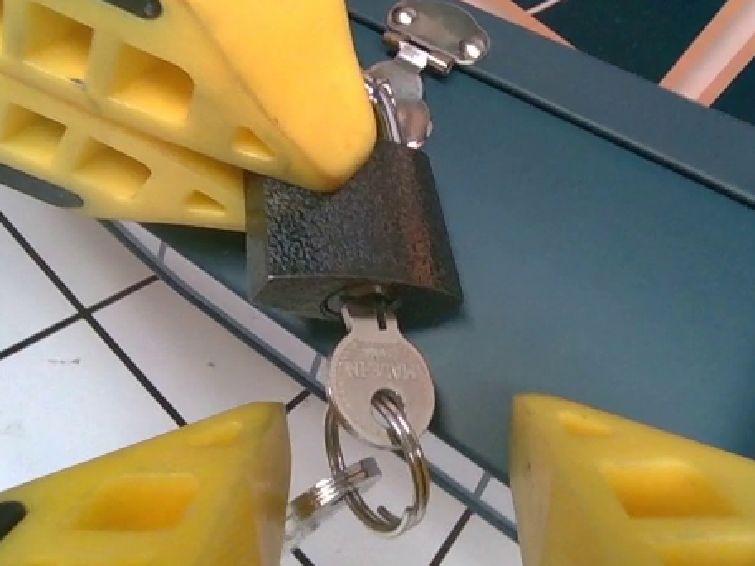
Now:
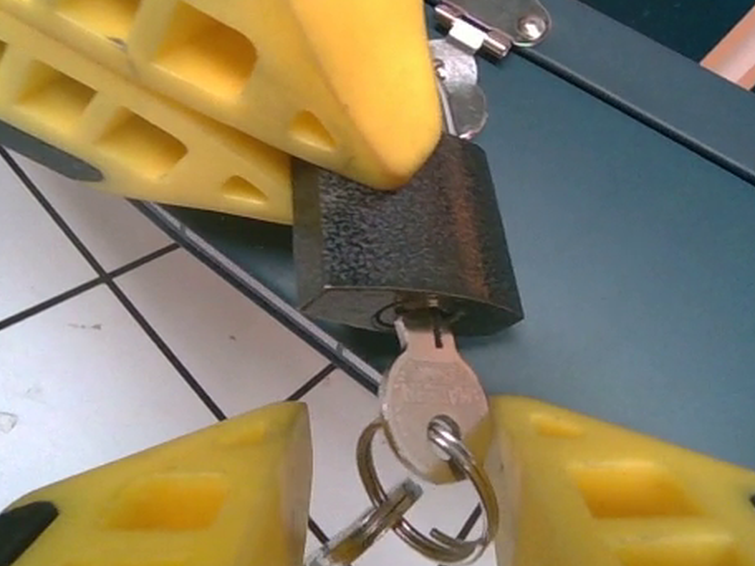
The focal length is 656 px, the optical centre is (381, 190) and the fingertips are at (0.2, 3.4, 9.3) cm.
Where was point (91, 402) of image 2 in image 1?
[71, 436]
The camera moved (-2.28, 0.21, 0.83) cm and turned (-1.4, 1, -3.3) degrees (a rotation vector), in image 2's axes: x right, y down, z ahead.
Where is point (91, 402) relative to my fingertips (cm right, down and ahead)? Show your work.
In image 1: (71, 436)
Lens distortion: small
With the camera's turn undone = (71, 436) rotated by (1.4, -1, 3.3) degrees = (46, 401)
Shift in x = 46 − 91 = -45 px
Pixels from centre = 46 − 381 = -335 px
Depth = (focal length × move right − pixels from centre × move ahead) ÷ shift = (656 × (-2.28) − (-335) × 0.83) ÷ (-45) = (-1495.68 − (-278.05)) ÷ (-45) = -1217.63 ÷ (-45) = 27.1 cm
Right of the camera ≈ -12.1 cm
Down from the camera ≈ 8.9 cm
From the fingertips = (right, down, depth) − fingertips = (-12.1, 8.9, 27.1) − (0.2, 3.4, 9.3) = (-12.3, 5.5, 17.8) cm
If I closed now, would that point be between the fingertips? no
